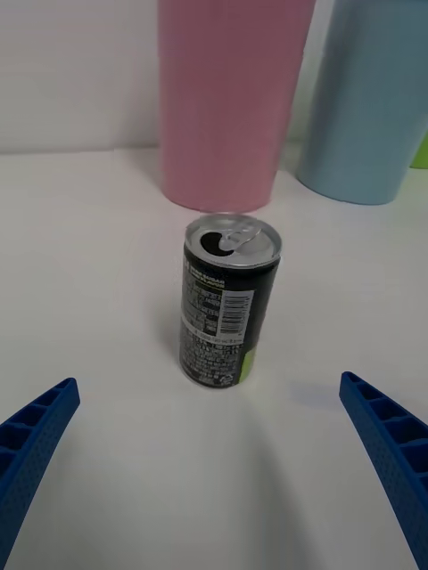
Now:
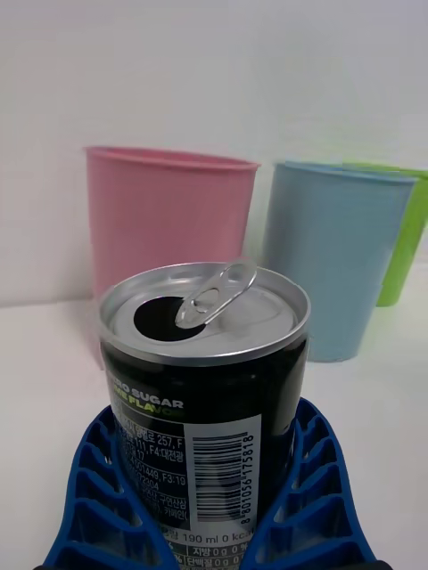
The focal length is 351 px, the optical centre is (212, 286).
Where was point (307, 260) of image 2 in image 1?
[359, 94]
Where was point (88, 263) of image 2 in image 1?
[145, 107]
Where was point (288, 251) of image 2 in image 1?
[341, 85]
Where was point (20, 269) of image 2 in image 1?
[85, 110]
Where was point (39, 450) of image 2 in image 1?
[126, 239]
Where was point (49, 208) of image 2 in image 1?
[109, 44]
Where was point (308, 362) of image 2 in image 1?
[346, 202]
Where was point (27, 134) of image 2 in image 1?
out of view
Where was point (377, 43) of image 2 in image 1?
out of view
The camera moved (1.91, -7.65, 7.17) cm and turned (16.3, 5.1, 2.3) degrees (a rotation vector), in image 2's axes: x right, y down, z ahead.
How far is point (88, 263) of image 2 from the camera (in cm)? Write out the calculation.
In image 1: (145, 107)
Lens distortion: small
Without the rotation = (145, 107) rotated by (-16.3, -5.1, -2.3) degrees = (115, 220)
Parallax in y = 220 - 263 = -43 px
Pixels from centre = 220 - 286 = -66 px
Depth = (focal length · move down - pixels from centre · move ahead) / parallax = (351 · (-7.65) - (-66) · 7.17) / (-43) = (-2685.15 - (-473.22)) / (-43) = -2211.93 / (-43) = 51.4 cm
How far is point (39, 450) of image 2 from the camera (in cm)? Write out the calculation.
In image 1: (126, 239)
Lens distortion: small
Without the rotation = (126, 239) rotated by (-16.3, -5.1, -2.3) degrees = (92, 344)
Parallax in y = 344 - 450 = -106 px
Pixels from centre = 344 - 286 = 58 px
Depth = (focal length · move down - pixels from centre · move ahead) / parallax = (351 · (-7.65) - 58 · 7.17) / (-106) = (-2685.15 - 415.86) / (-106) = -3101.01 / (-106) = 29.3 cm
